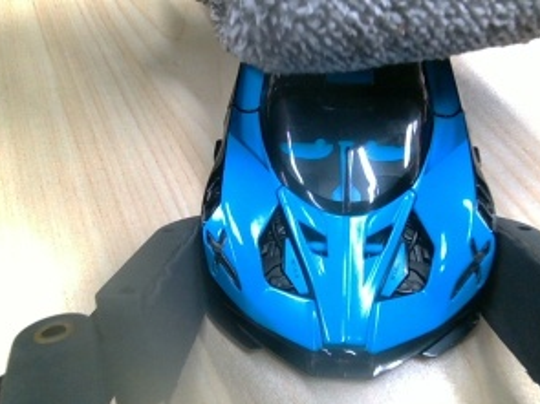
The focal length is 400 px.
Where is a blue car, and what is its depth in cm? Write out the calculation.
Position in the image: (346, 216)
Edge pixels: (203, 223), (492, 217)
Size in the image = √((492 - 203)² + (223 - 217)²) = 289 px
Actual size ≈ 5.8 cm
Distance from the camera = focal length · actual size / size in the image = 400 · 5.8 / 289 = 8.0 cm
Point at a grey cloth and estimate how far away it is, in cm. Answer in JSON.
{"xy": [288, 35], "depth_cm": 7.0}
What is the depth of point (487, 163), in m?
0.13
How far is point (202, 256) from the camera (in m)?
0.09
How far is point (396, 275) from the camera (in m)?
0.07
